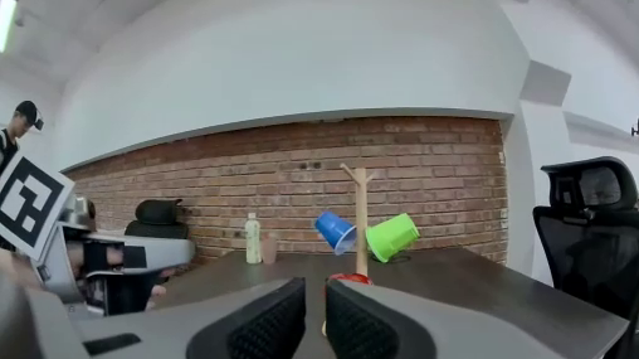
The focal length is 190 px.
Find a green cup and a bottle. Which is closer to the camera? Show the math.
Green cup: at (389, 237), depth ≈ 30.4 cm
Bottle: at (252, 226), depth ≈ 78.9 cm
Compare the depths: 30.4 < 78.9
Answer: green cup
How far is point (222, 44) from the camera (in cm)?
95.6
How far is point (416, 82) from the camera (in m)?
0.76
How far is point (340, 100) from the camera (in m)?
0.82
